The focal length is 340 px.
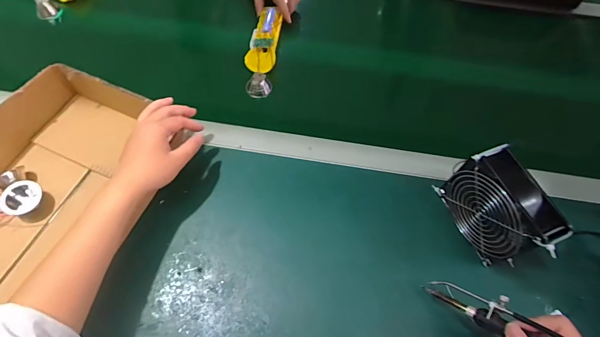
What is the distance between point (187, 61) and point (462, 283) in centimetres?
111.7

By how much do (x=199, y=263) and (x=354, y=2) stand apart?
118.3 centimetres

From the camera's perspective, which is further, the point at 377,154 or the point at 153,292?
the point at 377,154

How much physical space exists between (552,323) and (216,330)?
0.350 m

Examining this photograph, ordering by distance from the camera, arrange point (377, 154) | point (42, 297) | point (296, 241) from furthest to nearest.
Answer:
1. point (377, 154)
2. point (296, 241)
3. point (42, 297)

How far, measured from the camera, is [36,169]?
0.479 metres

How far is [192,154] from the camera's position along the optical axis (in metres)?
0.441

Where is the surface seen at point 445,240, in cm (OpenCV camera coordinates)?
(19.9, 9.8, 47.0)

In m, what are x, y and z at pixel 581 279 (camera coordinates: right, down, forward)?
(0.359, 0.141, 0.437)

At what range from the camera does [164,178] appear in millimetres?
418

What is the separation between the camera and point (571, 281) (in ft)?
1.449

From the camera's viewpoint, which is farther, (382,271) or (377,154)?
(377,154)

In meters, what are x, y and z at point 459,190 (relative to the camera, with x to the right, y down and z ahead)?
(0.206, 0.029, 0.443)

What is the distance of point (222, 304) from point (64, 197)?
0.269 m

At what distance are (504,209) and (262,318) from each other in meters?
0.308

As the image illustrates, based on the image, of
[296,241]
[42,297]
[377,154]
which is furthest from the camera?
[377,154]

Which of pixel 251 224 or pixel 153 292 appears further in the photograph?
pixel 251 224

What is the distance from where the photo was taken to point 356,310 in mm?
429

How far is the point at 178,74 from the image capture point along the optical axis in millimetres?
1240

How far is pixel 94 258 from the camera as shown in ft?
1.196

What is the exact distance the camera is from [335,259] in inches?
17.97

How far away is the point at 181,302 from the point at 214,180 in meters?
0.169

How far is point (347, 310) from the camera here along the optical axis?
429 mm
